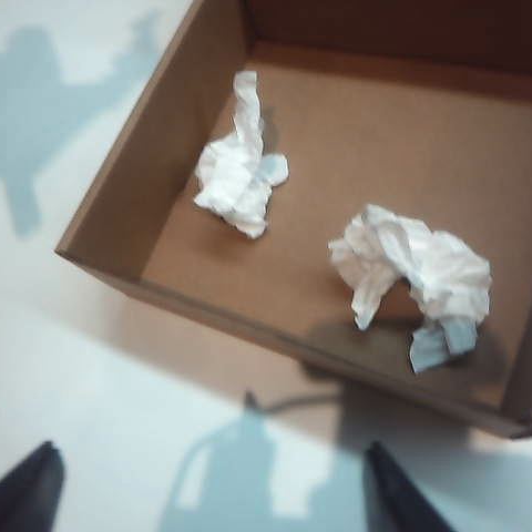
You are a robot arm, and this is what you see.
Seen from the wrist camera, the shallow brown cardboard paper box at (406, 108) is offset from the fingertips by 83 millimeters right.
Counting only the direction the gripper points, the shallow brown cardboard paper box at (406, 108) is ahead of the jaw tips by 218 millimeters.
